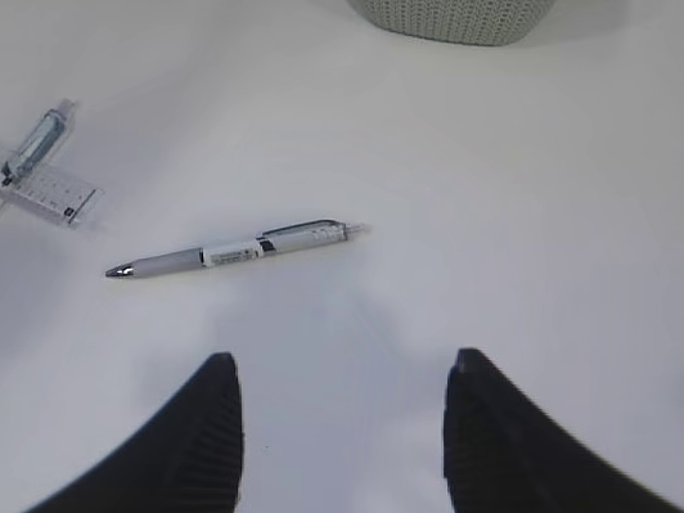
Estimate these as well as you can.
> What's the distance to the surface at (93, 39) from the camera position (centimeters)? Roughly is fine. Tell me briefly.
Looking through the camera, the surface at (93, 39) is about 44 centimeters away.
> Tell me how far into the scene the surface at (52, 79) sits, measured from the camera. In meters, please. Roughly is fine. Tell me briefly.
Seen from the camera, the surface at (52, 79) lies at a depth of 0.42 meters.
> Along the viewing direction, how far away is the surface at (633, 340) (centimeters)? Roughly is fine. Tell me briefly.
The distance from the camera to the surface at (633, 340) is 35 centimeters.
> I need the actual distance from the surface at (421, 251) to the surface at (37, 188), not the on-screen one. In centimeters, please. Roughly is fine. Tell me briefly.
The surface at (421, 251) and the surface at (37, 188) sit about 23 centimeters from each other.
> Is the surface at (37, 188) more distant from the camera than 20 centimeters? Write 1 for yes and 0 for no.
1
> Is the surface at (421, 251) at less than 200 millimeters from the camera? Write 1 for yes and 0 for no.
0
